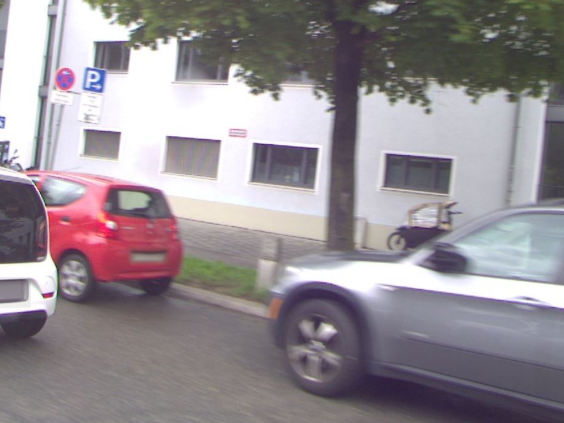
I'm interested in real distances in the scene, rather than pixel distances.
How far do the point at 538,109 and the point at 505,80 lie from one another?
15.2 ft

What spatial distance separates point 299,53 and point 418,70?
2.33m

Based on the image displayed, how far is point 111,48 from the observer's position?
2312 centimetres

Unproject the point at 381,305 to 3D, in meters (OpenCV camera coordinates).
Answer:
(0.78, 0.70, 4.97)

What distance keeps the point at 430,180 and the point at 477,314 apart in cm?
1150

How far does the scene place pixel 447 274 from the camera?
4729 millimetres

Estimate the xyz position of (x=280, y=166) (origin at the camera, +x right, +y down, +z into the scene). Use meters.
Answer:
(-0.04, -1.24, 18.08)

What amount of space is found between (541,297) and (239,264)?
22.9 ft

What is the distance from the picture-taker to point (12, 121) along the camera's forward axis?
78.7ft

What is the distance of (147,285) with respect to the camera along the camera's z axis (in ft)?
28.8

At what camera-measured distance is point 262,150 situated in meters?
19.5

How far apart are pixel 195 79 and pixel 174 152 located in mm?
2235

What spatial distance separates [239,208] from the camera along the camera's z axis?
18.3m

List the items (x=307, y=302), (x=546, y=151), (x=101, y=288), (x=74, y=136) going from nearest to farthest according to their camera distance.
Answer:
(x=307, y=302) → (x=101, y=288) → (x=546, y=151) → (x=74, y=136)

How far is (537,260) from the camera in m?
4.34

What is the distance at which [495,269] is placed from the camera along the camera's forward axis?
15.5 feet

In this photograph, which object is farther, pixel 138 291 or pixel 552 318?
pixel 138 291

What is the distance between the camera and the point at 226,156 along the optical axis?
18.7m

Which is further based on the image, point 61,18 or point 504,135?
point 61,18

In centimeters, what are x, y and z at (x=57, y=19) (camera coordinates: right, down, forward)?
(-786, -647, 2228)

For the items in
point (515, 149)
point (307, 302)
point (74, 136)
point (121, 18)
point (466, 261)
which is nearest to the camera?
point (466, 261)

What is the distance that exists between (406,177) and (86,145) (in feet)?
37.3

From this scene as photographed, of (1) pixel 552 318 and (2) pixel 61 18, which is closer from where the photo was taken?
(1) pixel 552 318
